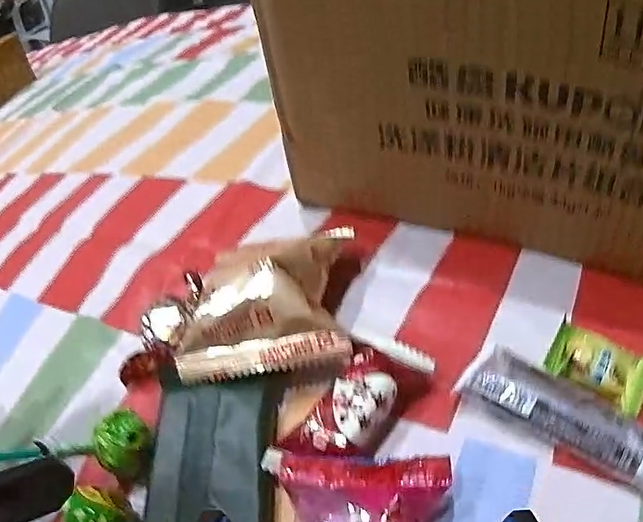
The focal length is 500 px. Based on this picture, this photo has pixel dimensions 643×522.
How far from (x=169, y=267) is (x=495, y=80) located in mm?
181

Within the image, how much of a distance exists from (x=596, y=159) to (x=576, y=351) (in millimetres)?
77

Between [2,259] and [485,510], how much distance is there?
33.8 cm

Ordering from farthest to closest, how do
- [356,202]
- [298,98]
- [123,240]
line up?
[123,240]
[356,202]
[298,98]

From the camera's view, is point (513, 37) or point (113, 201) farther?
point (113, 201)

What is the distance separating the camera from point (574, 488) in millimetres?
144

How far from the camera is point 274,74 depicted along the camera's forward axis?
219 millimetres

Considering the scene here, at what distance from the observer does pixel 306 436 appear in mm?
158

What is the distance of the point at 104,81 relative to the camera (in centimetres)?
54.1

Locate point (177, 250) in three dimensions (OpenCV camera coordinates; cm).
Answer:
(-7.8, -0.8, 26.8)

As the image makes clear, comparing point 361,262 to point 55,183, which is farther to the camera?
point 55,183

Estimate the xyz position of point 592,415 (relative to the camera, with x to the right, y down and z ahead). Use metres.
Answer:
(0.092, 0.049, 0.148)

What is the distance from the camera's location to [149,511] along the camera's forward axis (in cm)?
15.4

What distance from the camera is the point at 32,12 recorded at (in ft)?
5.742

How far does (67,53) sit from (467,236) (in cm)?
82.2

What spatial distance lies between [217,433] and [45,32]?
2.298 metres

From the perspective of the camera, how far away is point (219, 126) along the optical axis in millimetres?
372

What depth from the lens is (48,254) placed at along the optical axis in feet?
0.970

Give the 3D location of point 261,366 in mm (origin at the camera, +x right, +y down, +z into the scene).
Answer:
(-22, 38, 180)

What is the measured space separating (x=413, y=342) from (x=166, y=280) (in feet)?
0.429

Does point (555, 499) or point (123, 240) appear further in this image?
point (123, 240)

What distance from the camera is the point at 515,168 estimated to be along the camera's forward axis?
19.9 cm

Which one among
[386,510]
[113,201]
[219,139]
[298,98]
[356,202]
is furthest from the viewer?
[219,139]
